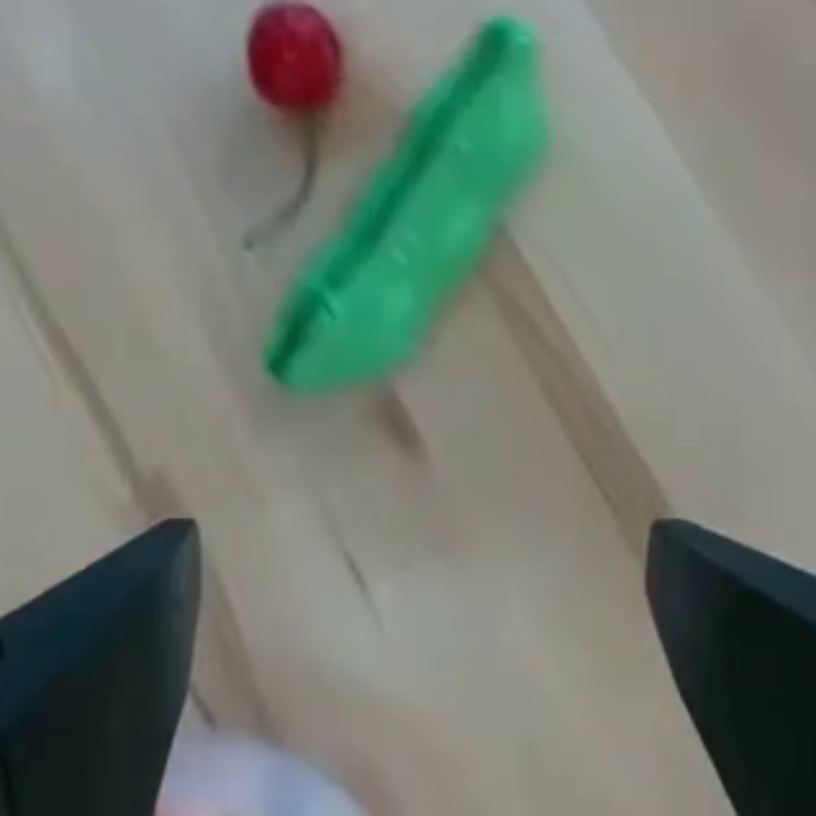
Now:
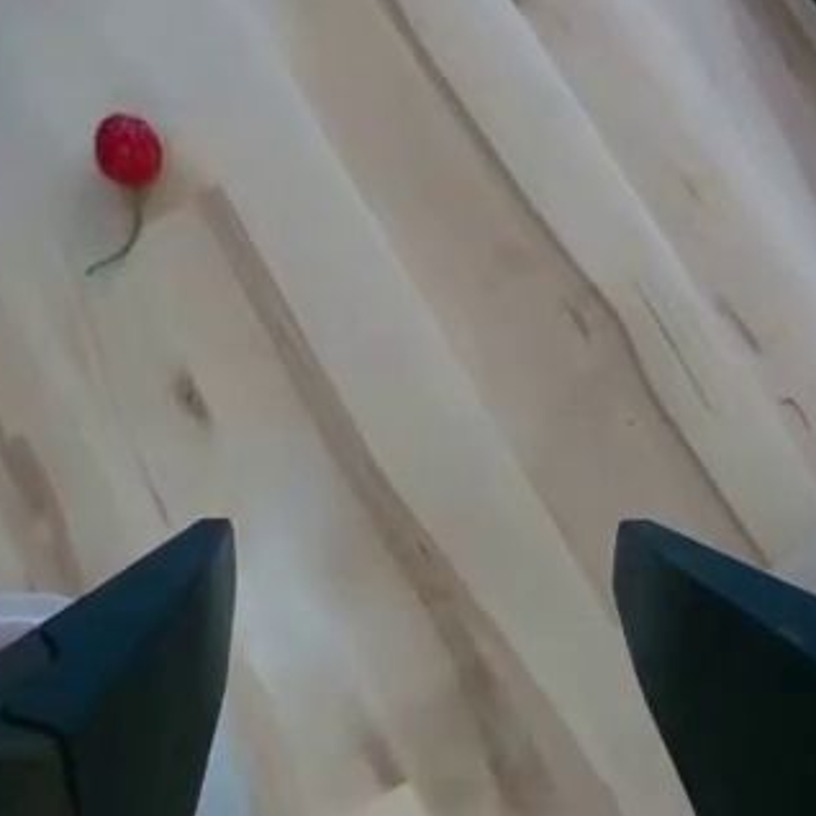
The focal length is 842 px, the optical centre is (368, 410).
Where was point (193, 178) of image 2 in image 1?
[390, 91]
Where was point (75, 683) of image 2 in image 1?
on the gripper
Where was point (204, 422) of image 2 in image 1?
[415, 456]
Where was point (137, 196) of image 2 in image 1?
[309, 124]
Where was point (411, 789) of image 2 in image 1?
out of view
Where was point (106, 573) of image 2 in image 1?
[287, 665]
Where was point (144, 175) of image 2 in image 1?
[319, 93]
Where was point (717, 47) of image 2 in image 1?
out of view
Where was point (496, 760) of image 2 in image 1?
out of view
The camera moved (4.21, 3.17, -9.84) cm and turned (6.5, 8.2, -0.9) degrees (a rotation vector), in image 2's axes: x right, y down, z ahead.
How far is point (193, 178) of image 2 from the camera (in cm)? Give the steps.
Match in image 1: (390, 91)
Lens distortion: small
Without the rotation = (390, 91) rotated by (-6.5, -8.2, 0.9) degrees = (274, 194)
Parallax in x = 274 − 193 = 81 px
Pixels from centre = 274 − 368 = -94 px
Depth = (focal length × move right − pixels from centre × move ahead) / parallax = (842 × 4.21 − (-94) × (-9.84)) / 81 = (3544.82 − 924.96) / 81 = 2619.86 / 81 = 32.3 cm
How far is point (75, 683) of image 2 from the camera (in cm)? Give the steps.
Match in image 1: it moves with the camera, so can't triangulate
Depth ≈ 6.4 cm
